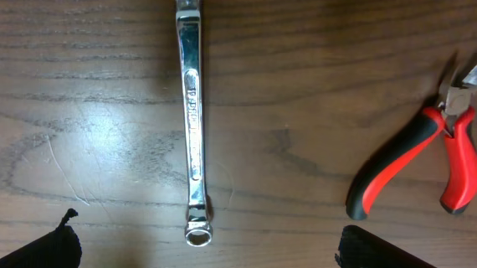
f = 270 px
Prompt: The camera is staying still. Which way should the pliers near x=446, y=116 move so it's centred from side to side in the photo?
[A] left
[B] right
Response: [A]

Prompt: Quick question: up or down in the image to get the gripper closer to the pliers near x=446, y=116?
[A] up
[B] down
Response: [A]

Prompt: Imagine sliding the shiny metal wrench near x=198, y=229 to where the pliers near x=446, y=116 is: how far left/right, up/down and forward/back does it go, by the camera's axes?
[A] 137 mm to the right, then 70 mm up, then 27 mm back
[B] 137 mm to the right, then 70 mm down, then 27 mm back
[C] 137 mm to the left, then 70 mm down, then 27 mm back
[D] 137 mm to the left, then 70 mm up, then 27 mm back
Response: [A]

